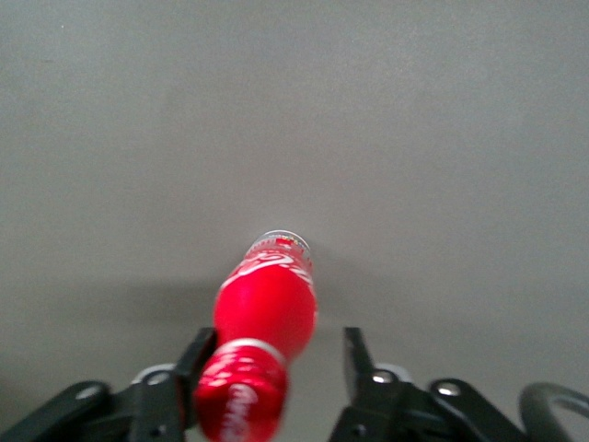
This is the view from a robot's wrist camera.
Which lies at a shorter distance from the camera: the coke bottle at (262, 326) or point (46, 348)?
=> The coke bottle at (262, 326)
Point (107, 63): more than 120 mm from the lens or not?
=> Yes
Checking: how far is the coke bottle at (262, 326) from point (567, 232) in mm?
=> 280 mm
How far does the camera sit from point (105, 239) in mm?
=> 283 mm
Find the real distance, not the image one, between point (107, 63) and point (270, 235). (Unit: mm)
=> 180 mm
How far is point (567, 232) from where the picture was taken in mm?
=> 285 mm
